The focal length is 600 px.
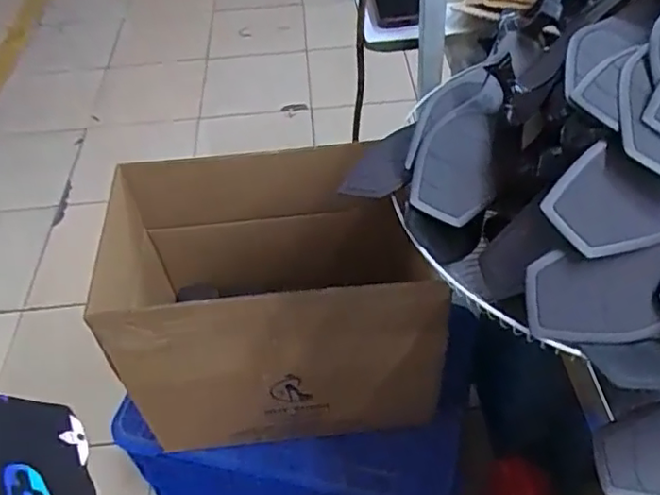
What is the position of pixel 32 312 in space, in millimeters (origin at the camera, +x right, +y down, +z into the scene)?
(-799, 174, 1638)

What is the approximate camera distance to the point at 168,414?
88.2 cm

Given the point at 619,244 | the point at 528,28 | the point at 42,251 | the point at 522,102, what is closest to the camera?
the point at 619,244

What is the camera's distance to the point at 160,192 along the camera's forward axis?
947mm

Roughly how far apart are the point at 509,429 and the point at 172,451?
0.547m

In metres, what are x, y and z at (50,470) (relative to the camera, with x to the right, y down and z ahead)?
(-0.157, 0.125, 0.341)

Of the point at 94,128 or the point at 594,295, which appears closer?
the point at 594,295

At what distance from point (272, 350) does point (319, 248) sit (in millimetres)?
287

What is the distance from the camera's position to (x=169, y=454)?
0.989 meters

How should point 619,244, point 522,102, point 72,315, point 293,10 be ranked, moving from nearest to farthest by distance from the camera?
point 619,244
point 522,102
point 72,315
point 293,10

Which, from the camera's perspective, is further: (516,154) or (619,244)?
(516,154)

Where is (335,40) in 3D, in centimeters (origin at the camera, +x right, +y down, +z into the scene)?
(2.1, -73.8, 213.5)

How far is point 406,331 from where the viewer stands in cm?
75.5

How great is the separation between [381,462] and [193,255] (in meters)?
0.469

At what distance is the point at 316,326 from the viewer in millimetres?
745

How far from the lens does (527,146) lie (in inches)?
20.35

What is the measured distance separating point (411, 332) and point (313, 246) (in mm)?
316

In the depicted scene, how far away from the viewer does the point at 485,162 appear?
530mm

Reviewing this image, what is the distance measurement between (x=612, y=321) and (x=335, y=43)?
190.3 centimetres

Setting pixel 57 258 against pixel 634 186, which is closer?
pixel 634 186

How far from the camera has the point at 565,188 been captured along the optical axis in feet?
1.351

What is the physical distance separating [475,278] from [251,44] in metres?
1.925

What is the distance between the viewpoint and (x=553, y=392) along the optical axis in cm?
93.3
